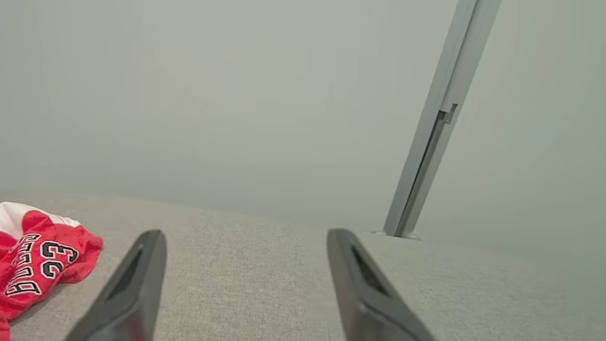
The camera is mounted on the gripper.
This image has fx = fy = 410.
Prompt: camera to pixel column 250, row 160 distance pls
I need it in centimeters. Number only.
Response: 75.8

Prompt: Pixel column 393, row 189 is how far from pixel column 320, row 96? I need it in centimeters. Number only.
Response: 23.4

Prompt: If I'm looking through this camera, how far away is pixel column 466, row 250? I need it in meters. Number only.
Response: 0.525

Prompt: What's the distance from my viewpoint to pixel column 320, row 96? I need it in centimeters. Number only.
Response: 73.0

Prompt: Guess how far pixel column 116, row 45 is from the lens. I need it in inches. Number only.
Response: 25.9

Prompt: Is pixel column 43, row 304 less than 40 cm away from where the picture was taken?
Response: yes

